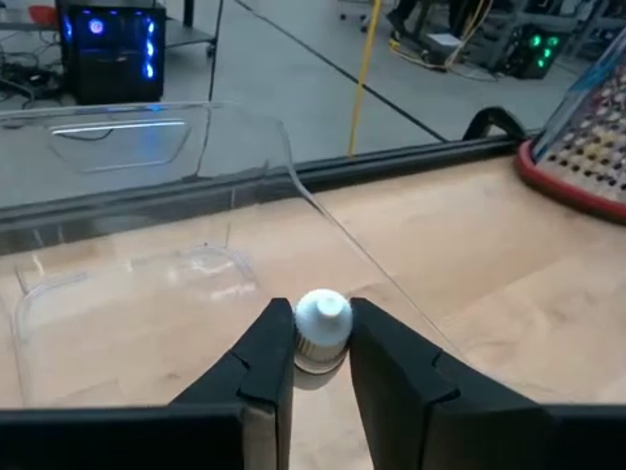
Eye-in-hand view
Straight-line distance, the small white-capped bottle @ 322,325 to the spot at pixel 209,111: 0.2 m.
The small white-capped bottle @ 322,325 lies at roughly 0.1 m from the camera.
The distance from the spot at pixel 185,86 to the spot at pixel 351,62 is 1.7 m.
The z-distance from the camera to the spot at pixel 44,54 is 2.4 m.
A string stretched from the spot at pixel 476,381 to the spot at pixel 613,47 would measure 0.5 m.
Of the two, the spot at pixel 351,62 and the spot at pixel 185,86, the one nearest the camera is the spot at pixel 185,86.
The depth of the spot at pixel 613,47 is 0.4 m.
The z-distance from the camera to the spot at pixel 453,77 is 4.0 m.
